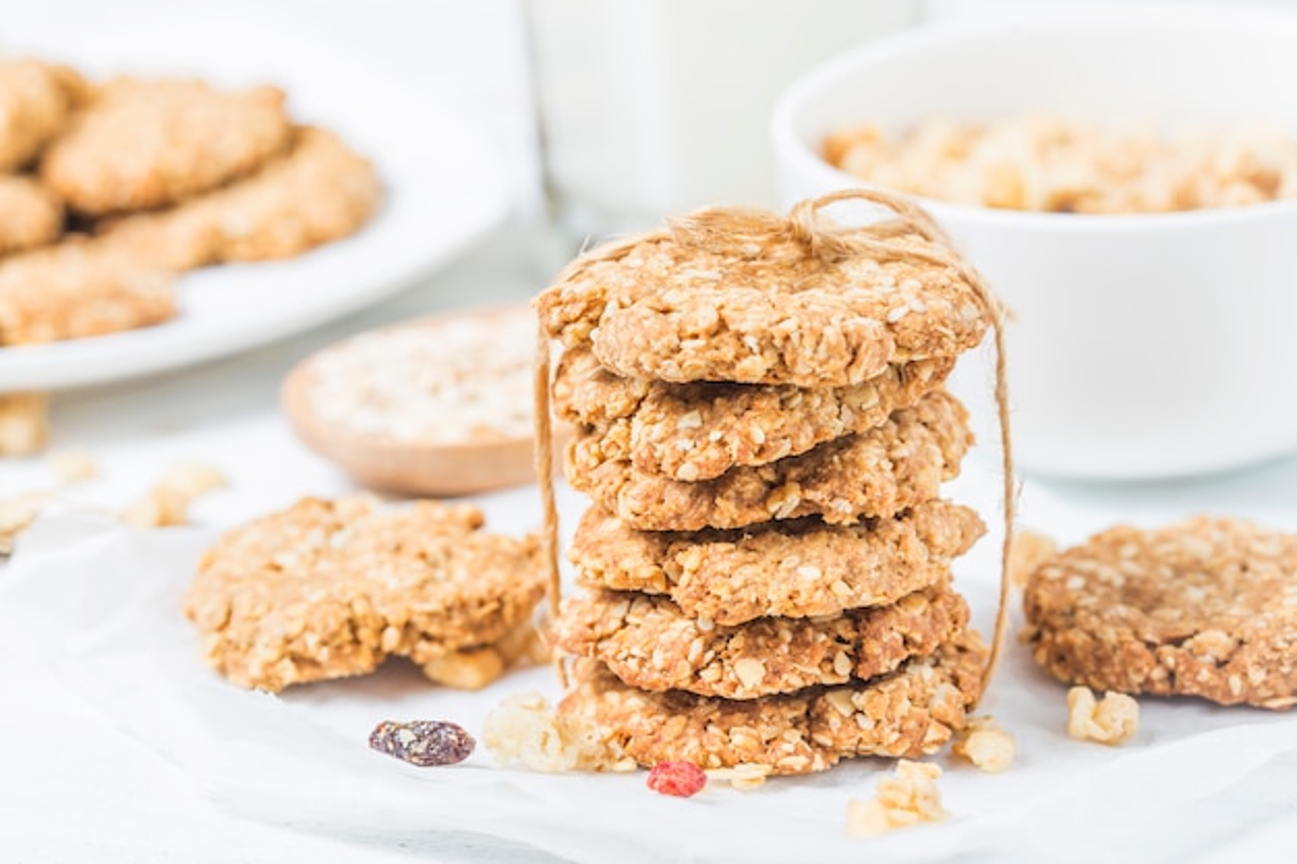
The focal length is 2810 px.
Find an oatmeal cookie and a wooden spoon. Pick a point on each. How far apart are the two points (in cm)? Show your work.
Oatmeal cookie: at (765, 301), depth ~ 45.6 cm
Wooden spoon: at (429, 450), depth ~ 59.1 cm
Gap in the image plane ~ 7.0 cm
Depth gap = 59.1 - 45.6 = 13.5 cm
Total distance = sqrt(gap in the image plane**2 + depth gap**2) = sqrt(7.0**2 + 13.5**2) = 15.2 cm
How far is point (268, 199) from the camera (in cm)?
69.3
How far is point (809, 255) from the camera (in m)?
0.48
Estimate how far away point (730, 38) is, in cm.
68.2
